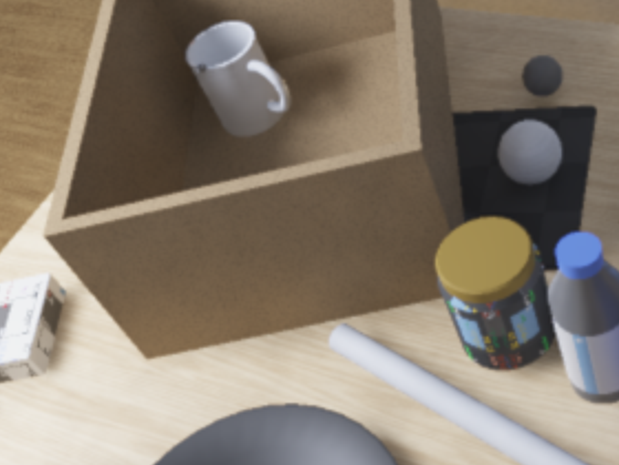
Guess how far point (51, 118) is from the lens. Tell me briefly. 279.0 centimetres.
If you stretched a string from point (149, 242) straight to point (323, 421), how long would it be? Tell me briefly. They're about 19.5 centimetres apart.
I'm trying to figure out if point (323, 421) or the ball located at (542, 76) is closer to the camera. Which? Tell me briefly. It's point (323, 421).
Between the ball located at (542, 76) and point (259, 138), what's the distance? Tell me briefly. 30.5 centimetres or so.
